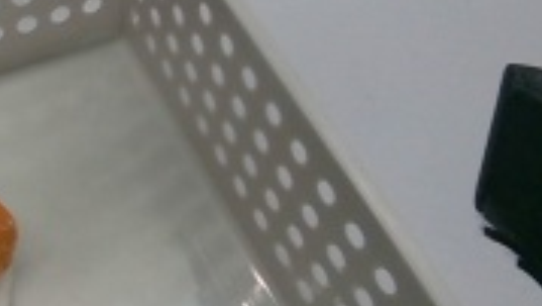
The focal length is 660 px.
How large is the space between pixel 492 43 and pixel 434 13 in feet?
0.10

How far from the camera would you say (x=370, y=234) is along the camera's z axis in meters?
0.18

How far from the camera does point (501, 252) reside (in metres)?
0.28

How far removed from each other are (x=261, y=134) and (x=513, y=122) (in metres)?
0.13

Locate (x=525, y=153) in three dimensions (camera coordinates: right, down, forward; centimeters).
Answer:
(3.4, 0.0, 9.5)

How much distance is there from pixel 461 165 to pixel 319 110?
13.0 centimetres

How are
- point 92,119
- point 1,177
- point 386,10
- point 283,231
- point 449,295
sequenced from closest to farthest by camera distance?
point 449,295 < point 283,231 < point 1,177 < point 92,119 < point 386,10

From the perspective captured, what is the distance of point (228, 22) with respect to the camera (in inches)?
8.40

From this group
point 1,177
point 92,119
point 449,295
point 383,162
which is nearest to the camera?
point 449,295

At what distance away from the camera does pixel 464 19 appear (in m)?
0.35

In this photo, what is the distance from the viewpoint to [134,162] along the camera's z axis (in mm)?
265

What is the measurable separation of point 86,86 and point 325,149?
0.13 m

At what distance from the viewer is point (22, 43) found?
0.27 metres

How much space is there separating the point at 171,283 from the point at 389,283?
3.57 inches

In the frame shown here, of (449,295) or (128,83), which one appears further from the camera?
(128,83)

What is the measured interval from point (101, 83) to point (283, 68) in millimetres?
112

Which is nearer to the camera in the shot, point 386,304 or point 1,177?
point 386,304

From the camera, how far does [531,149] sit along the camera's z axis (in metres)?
0.09

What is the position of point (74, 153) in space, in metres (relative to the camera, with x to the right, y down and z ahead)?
(-0.081, 0.000, 0.261)

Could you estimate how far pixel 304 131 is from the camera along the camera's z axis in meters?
0.20

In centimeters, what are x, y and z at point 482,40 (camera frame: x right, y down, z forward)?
(10.3, -5.6, 34.6)

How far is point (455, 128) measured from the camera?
1.030 ft

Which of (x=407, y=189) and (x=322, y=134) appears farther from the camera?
(x=407, y=189)
